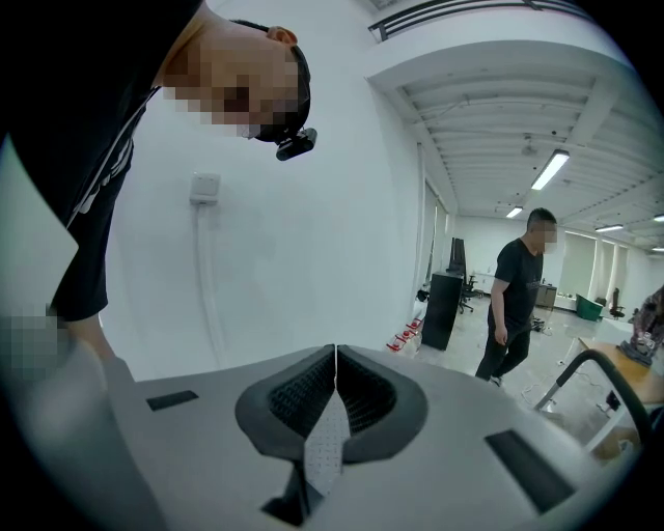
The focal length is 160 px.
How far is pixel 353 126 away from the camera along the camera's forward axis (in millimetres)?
739

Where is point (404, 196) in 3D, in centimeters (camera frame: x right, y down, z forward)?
(62.4, -67.1, 132.7)

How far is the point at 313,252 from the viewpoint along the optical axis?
0.706 m

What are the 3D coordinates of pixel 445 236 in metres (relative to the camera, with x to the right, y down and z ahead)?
(3.483, -1.002, 4.413)

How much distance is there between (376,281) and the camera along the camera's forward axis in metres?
1.152

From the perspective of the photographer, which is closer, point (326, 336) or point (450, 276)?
point (326, 336)

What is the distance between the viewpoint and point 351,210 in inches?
32.99

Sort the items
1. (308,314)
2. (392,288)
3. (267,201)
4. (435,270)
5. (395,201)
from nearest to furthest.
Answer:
(267,201)
(308,314)
(395,201)
(392,288)
(435,270)

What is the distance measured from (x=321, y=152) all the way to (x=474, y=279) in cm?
583.9

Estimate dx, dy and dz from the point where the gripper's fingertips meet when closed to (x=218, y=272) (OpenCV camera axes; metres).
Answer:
(-0.382, -0.039, 0.334)

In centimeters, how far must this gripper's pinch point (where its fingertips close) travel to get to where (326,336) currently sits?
82.5

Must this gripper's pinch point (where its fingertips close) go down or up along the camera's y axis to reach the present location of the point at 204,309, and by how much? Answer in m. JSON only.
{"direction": "down", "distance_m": 0.084}

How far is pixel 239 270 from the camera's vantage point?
49.0cm

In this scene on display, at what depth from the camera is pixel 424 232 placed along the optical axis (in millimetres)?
2685

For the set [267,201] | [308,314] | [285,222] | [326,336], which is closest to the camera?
[267,201]

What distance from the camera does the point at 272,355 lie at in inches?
24.58

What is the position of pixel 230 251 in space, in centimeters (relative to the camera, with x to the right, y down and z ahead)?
(-35.4, -5.5, 46.1)

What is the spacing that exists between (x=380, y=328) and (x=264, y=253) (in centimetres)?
119.3

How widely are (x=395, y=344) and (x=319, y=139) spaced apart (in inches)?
63.90

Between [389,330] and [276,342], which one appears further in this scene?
[389,330]

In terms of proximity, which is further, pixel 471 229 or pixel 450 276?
pixel 471 229

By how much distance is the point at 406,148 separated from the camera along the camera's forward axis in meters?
1.282

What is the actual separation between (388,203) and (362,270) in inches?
22.69

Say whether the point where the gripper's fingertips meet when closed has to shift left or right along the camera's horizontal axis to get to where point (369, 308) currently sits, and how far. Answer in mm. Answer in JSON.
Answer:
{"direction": "right", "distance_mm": 253}

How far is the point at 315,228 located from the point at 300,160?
306mm

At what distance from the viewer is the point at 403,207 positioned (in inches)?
52.35

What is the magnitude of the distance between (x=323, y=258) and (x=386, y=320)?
3.329 ft
